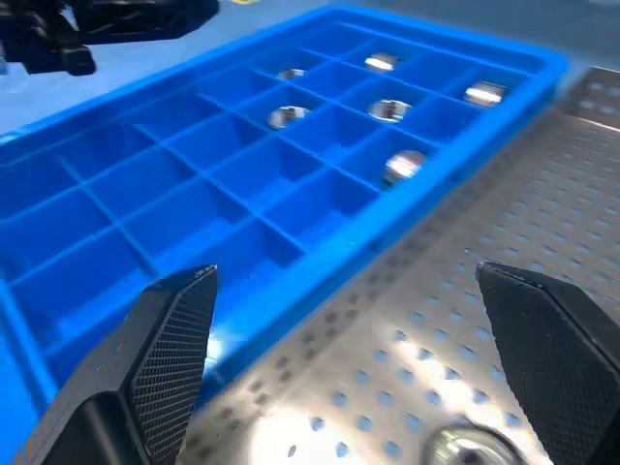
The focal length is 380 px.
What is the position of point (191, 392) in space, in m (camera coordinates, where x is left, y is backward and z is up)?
(0.024, -0.080, -0.034)

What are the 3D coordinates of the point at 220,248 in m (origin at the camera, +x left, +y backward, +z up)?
(0.049, -0.222, -0.009)

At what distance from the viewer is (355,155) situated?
0.265m

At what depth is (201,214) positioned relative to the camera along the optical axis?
0.870ft

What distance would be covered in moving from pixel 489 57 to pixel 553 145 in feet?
0.297

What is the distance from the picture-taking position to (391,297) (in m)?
0.239

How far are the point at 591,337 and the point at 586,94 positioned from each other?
13.89 inches

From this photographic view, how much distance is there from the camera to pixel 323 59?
366 millimetres

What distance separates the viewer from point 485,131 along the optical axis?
0.810ft

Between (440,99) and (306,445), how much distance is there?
0.254 metres

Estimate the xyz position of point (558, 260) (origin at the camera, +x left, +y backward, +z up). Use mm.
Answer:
(-166, -250, -18)

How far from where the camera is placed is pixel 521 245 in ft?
0.852

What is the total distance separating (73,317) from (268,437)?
13.8 centimetres

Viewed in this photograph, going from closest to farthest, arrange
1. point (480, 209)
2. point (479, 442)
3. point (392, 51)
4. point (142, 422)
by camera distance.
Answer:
point (142, 422) < point (479, 442) < point (480, 209) < point (392, 51)

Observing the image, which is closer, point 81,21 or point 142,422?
point 142,422

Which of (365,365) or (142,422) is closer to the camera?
(142,422)

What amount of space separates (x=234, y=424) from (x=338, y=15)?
1.271 ft

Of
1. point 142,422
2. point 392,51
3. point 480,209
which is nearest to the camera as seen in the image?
point 142,422

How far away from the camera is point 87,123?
0.923ft

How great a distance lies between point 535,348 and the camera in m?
0.077

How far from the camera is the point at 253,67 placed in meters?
0.359

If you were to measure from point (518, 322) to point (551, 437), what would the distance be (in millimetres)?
22

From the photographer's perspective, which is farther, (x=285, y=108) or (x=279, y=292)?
(x=285, y=108)
